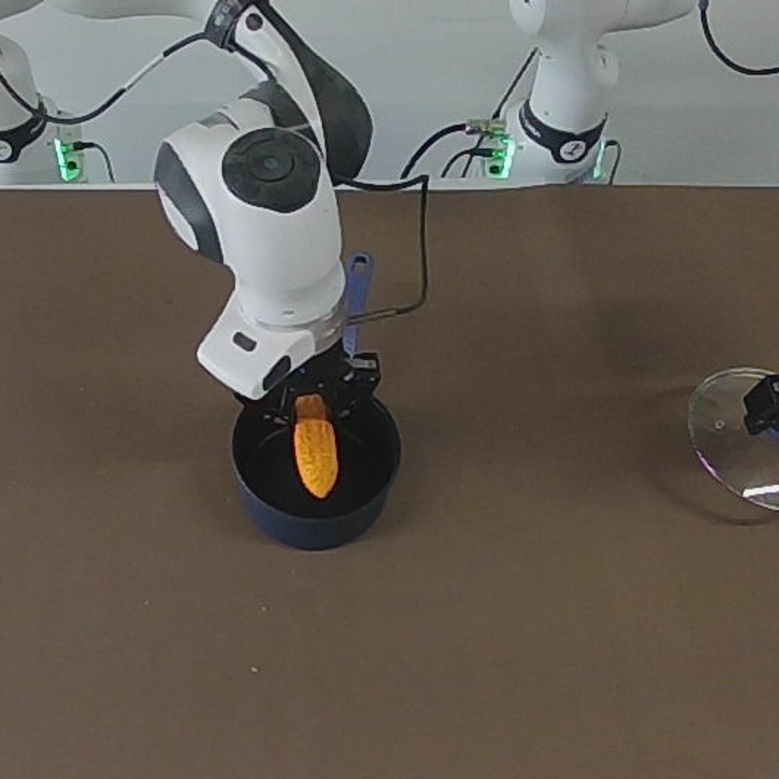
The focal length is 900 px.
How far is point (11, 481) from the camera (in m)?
0.973
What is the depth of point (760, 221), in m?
1.219
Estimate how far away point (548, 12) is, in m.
1.117
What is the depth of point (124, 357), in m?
1.074
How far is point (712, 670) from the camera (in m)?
0.866
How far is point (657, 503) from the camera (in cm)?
96.8
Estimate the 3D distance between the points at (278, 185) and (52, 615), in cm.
51.3
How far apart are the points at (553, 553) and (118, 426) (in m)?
0.490
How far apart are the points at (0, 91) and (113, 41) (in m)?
0.611
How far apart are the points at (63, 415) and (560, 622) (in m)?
0.576
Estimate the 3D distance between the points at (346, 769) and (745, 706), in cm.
38.2
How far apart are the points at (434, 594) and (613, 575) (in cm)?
18.8
